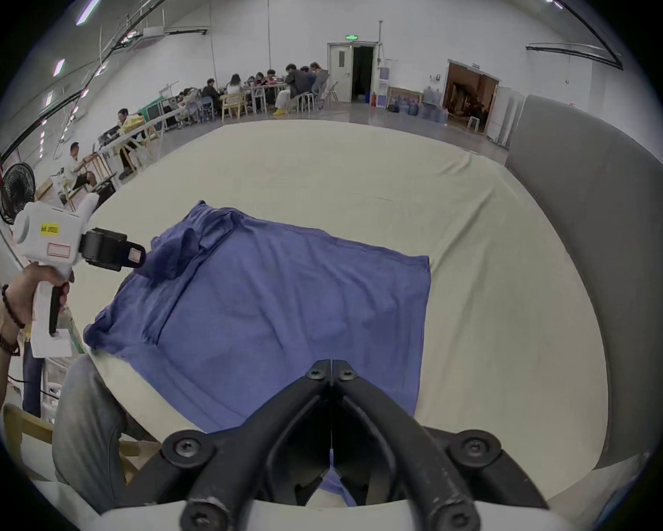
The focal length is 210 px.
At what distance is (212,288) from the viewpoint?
29.6 centimetres

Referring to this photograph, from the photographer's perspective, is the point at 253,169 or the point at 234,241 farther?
the point at 253,169

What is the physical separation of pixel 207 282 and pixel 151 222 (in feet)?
1.192

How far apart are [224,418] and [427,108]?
6493 mm

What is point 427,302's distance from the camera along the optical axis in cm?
29.5

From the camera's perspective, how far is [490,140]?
4.137 metres

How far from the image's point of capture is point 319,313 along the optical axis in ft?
0.898

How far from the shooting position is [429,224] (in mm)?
422

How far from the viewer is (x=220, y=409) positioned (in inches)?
7.31

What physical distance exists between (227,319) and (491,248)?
532mm

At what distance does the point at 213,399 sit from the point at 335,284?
0.231 m

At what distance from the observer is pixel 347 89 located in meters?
4.896

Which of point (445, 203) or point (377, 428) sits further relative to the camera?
point (445, 203)

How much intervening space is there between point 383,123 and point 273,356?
14.842 feet

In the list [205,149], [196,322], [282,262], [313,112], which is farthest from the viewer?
[313,112]

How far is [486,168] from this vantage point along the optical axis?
0.748m

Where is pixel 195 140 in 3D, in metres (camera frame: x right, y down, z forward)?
(-0.896, -0.834, 1.026)

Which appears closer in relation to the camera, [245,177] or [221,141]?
[245,177]

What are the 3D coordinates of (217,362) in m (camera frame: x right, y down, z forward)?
(-0.147, 0.123, 0.223)

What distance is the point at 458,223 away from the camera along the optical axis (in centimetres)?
43.0

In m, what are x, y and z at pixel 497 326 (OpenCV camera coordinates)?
(0.275, 0.099, 0.262)

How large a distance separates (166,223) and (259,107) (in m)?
5.786

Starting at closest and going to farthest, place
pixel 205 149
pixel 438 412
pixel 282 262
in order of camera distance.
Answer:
pixel 438 412, pixel 282 262, pixel 205 149
